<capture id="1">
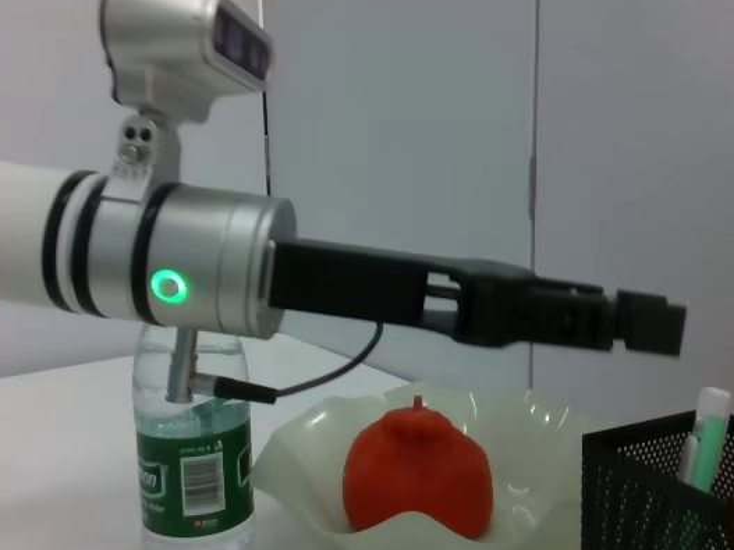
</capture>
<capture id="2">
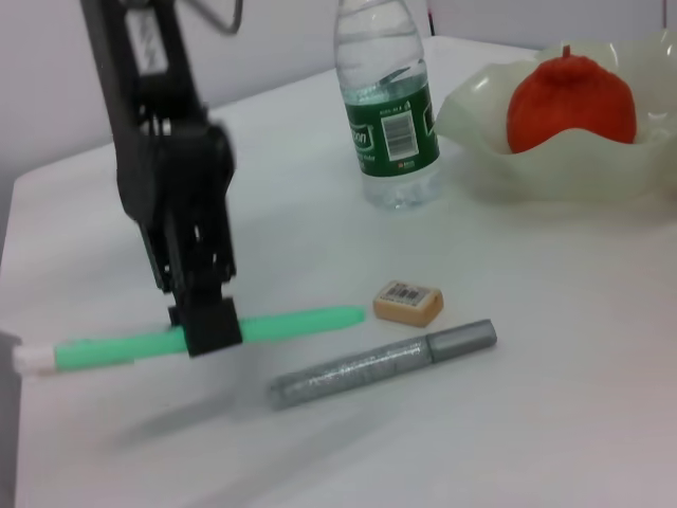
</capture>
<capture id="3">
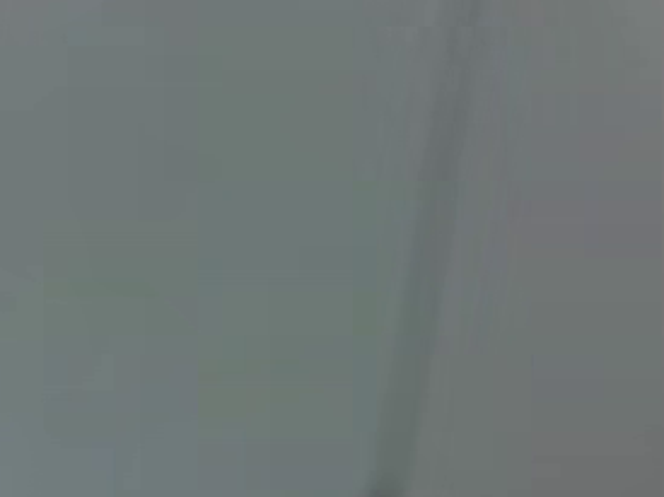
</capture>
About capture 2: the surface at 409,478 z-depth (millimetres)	257
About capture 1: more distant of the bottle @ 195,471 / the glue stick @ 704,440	bottle
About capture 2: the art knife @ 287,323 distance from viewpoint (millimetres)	263
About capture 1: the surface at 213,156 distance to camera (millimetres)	917
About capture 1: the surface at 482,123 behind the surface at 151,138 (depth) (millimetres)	322
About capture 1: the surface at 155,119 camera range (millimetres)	348
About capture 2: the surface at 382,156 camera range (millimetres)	440
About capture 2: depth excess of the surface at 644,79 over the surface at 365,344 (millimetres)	155
